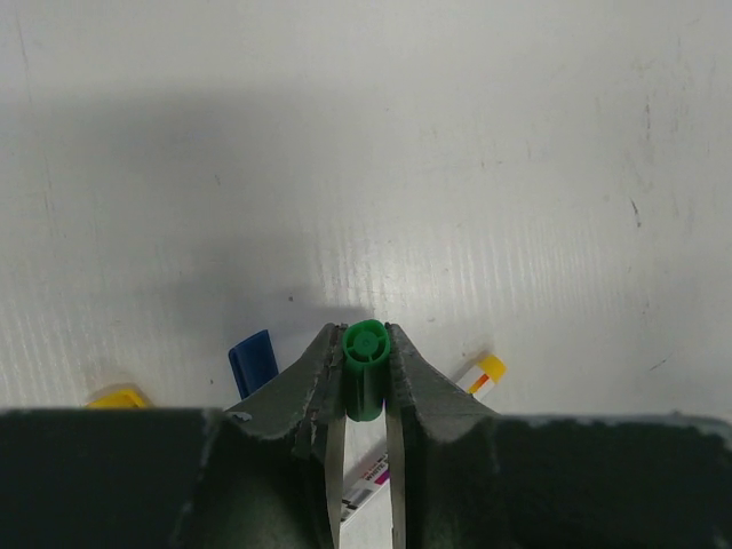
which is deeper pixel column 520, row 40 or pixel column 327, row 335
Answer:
Pixel column 520, row 40 is the more distant one.
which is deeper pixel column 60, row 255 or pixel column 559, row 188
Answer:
Pixel column 559, row 188 is the more distant one.
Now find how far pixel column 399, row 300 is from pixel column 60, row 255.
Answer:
Approximately 111 millimeters.
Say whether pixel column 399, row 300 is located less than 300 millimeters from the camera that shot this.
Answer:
yes
